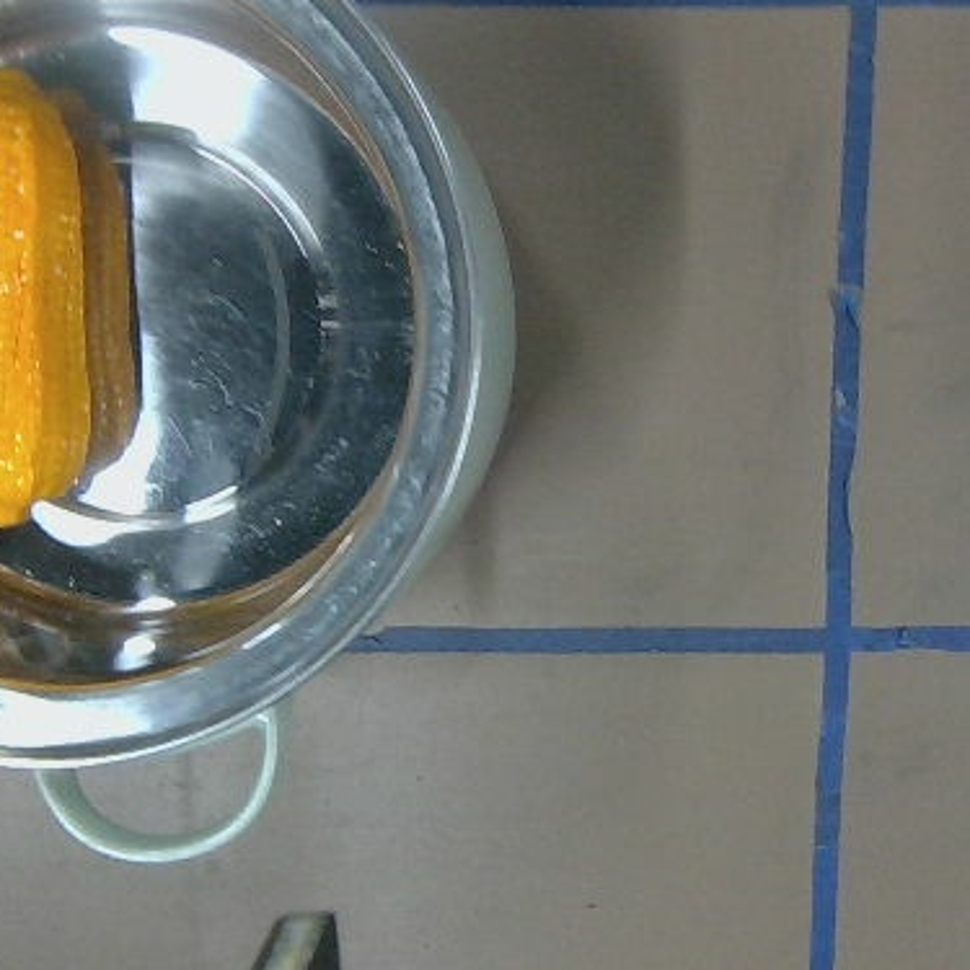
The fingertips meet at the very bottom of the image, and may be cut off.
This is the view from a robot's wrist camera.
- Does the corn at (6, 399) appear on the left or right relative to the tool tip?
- Left.
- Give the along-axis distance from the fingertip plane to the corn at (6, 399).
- Approximately 20.8 cm.
